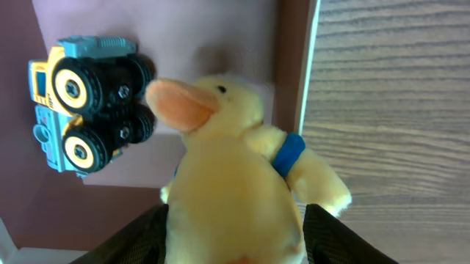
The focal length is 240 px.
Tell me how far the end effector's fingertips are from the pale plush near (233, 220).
0.7 centimeters
